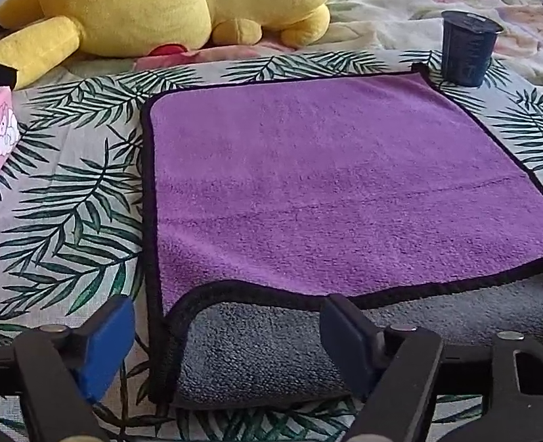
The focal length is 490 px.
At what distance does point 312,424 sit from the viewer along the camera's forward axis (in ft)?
0.657

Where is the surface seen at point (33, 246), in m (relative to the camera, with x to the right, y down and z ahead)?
(-0.146, 0.017, 0.277)

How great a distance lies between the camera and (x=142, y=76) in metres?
0.462

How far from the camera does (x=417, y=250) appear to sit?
0.924 feet

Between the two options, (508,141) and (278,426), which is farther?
(508,141)

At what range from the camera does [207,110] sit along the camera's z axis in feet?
1.328

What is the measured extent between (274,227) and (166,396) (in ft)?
0.440

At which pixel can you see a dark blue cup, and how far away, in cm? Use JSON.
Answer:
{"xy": [468, 49], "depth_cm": 44.9}

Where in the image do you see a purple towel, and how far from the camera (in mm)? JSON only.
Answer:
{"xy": [330, 177], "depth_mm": 332}

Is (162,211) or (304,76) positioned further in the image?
(304,76)

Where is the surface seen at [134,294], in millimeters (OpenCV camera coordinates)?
(-73, 40, 253)

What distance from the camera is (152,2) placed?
0.507 m

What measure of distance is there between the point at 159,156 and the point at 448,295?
0.717 feet

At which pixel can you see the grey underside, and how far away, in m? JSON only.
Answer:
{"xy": [454, 314], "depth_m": 0.228}

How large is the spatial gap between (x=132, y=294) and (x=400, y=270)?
0.482 feet

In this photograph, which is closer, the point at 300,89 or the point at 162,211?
the point at 162,211

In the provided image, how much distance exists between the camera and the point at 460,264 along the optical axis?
272 millimetres

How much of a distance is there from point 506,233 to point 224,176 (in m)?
0.193

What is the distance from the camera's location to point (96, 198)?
1.026 feet

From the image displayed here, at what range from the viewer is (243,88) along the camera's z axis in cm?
43.7
